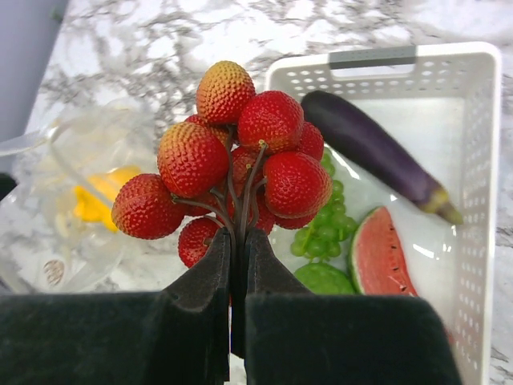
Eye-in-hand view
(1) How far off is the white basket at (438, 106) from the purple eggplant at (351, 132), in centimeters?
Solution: Approximately 11 cm
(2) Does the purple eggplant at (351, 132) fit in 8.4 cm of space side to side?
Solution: Yes
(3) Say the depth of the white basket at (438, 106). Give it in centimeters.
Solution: Approximately 34 cm
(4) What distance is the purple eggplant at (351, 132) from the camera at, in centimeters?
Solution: Approximately 33 cm
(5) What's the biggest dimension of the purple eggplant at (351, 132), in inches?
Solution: Approximately 7 in
